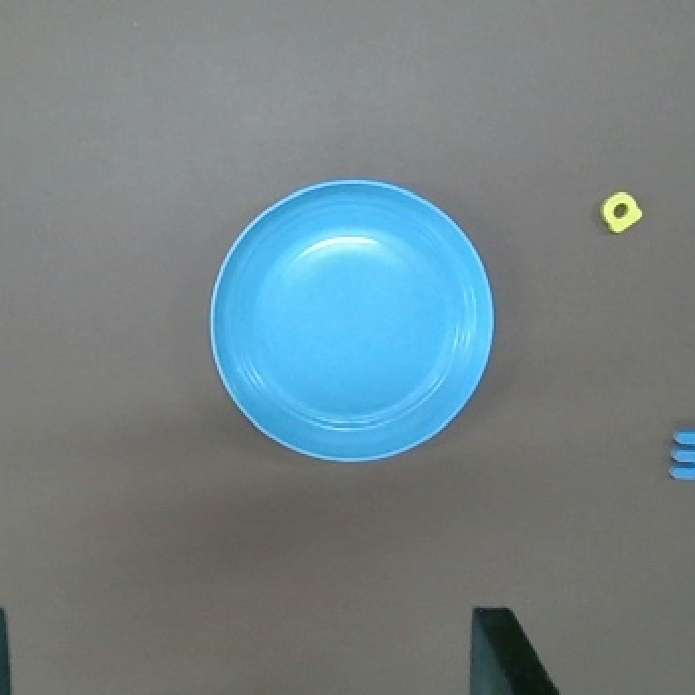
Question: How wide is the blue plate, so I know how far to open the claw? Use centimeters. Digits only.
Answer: 20.0

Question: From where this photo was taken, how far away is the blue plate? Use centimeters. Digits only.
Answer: 56.6

